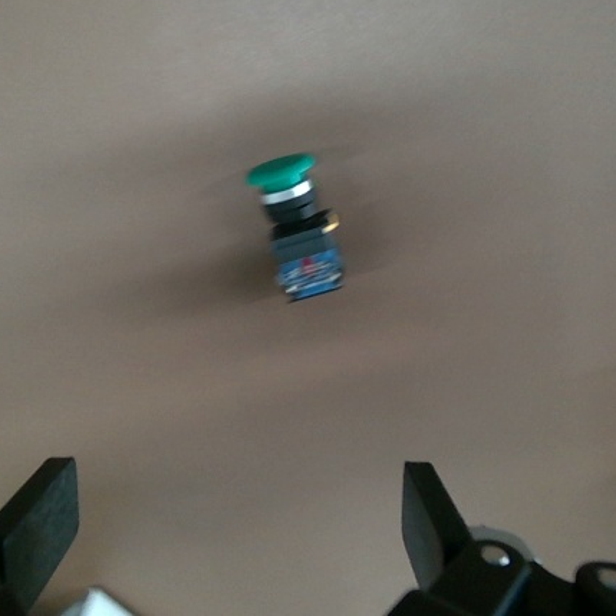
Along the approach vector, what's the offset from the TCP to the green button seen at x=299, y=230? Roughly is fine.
0.16 meters
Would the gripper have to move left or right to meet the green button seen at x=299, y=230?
right
